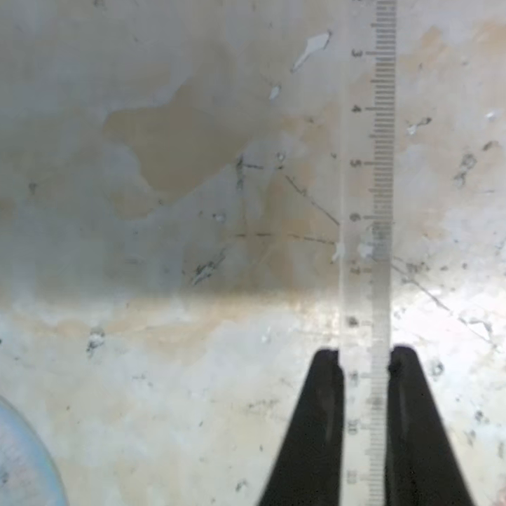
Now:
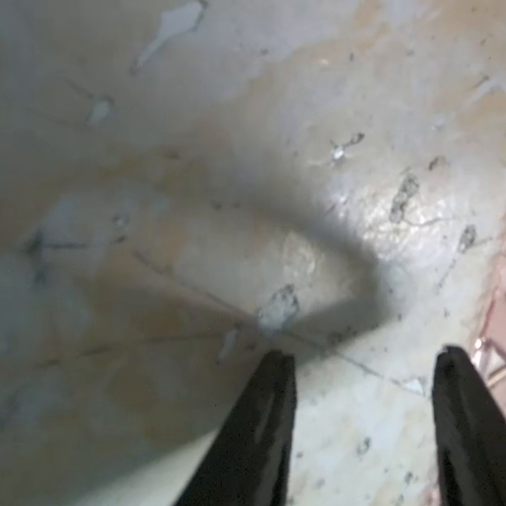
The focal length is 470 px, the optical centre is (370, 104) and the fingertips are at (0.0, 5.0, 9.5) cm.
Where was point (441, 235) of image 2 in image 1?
[497, 204]
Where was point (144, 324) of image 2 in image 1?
[289, 224]
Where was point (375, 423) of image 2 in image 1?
[447, 352]
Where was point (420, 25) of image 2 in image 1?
[472, 44]
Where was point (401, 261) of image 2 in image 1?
[463, 219]
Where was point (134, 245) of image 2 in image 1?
[287, 172]
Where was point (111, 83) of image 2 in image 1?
[280, 77]
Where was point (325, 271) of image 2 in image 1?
[405, 215]
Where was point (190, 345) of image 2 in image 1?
[315, 246]
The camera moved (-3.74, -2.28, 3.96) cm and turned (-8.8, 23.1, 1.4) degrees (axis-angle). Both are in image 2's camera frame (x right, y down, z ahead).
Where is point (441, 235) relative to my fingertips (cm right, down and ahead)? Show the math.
Same point in image 1: (497, 204)
Lens distortion: small
With the camera's turn undone = (497, 204) rotated by (8.8, -23.1, -1.4) degrees = (305, 127)
Disparity in x = 305 - 441 = -136 px
Pixels from centre = 305 - 370 = -65 px
Depth = (focal length * move right - pixels from centre * move ahead) / disparity = (470 * (-3.74) - (-65) * 3.96) / (-136) = (-1757.8 - (-257.4)) / (-136) = -1500.4 / (-136) = 11.0 cm
Right of the camera ≈ 1.7 cm
Down from the camera ≈ 2.9 cm
Offset = (right, down, depth) - fingertips = (1.7, 2.9, 11.0) - (0.0, 5.0, 9.5) = (1.7, -2.1, 1.5) cm
Would the fingertips close on that exact spot? no
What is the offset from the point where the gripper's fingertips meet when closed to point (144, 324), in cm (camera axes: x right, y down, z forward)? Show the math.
Same point in image 1: (289, 224)
Lens distortion: small
With the camera's turn undone = (289, 224) rotated by (8.8, -23.1, -1.4) degrees = (75, 167)
Disparity in y = 167 - 324 = -157 px
Pixels from centre = 167 - 104 = 63 px
Depth = (focal length * move down - pixels from centre * move ahead) / disparity = (470 * (-2.28) - 63 * 3.96) / (-157) = (-1071.6 - 249.48) / (-157) = -1321.08 / (-157) = 8.4 cm
Right of the camera ≈ -4.0 cm
Down from the camera ≈ 3.7 cm
Offset = (right, down, depth) - fingertips = (-4.0, 3.7, 8.4) - (0.0, 5.0, 9.5) = (-4.0, -1.3, -1.1) cm
Would the fingertips close on that exact spot? maybe
